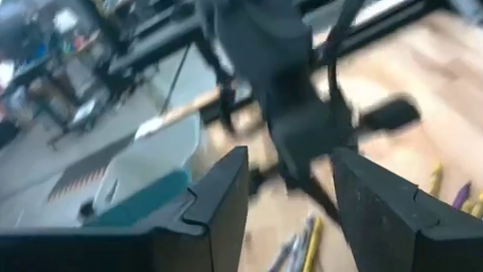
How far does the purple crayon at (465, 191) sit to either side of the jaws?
0.191 m to the right, more or less.
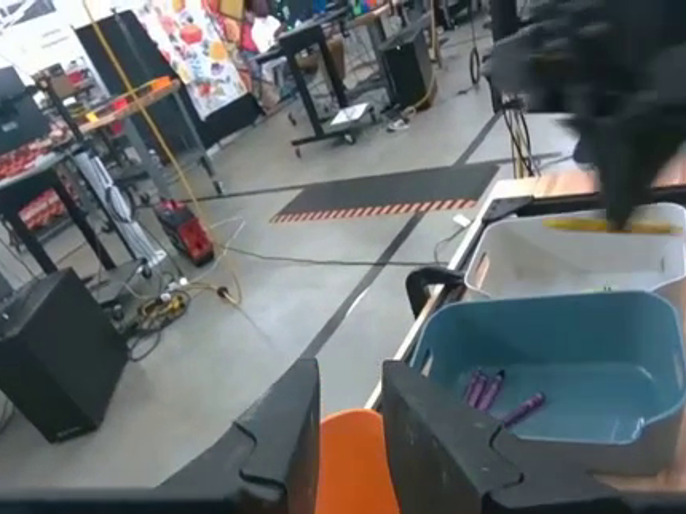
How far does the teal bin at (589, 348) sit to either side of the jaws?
0.251 m to the right, more or less.
